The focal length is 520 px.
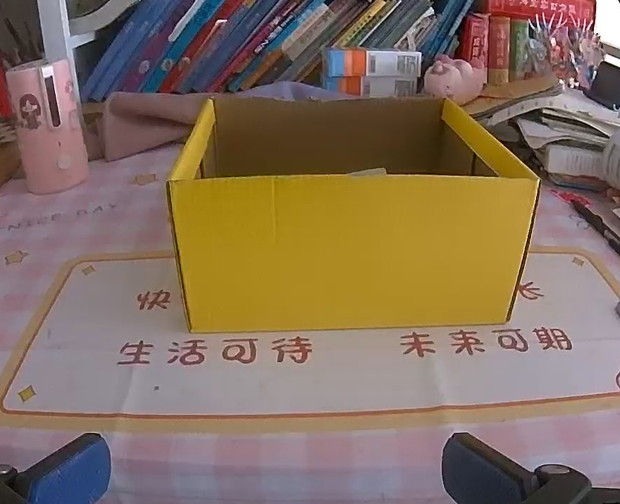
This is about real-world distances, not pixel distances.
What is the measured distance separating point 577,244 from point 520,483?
1.514 ft

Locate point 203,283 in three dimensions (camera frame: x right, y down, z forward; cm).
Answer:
(-7.0, 2.0, 34.1)

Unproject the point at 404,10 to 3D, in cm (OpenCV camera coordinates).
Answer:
(15.1, -38.3, 76.1)

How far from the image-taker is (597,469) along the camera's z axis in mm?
271

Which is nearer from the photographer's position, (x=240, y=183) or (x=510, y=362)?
(x=240, y=183)

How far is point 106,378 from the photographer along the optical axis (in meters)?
0.323

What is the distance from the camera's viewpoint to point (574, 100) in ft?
2.155

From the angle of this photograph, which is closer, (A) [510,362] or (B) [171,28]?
(A) [510,362]

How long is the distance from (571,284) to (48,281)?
0.459m

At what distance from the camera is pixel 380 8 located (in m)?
0.758

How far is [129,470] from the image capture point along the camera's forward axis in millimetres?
265

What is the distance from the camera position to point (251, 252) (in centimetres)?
33.0

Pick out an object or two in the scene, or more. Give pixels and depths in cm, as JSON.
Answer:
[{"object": "black pen", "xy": [605, 231], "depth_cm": 50.0}, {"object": "pink cup", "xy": [48, 136], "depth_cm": 55.7}]

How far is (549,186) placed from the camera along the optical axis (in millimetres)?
612

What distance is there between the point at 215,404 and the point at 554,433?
21.1 cm

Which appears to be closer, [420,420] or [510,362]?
[420,420]

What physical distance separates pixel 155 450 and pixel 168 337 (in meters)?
0.100

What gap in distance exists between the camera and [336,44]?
775mm
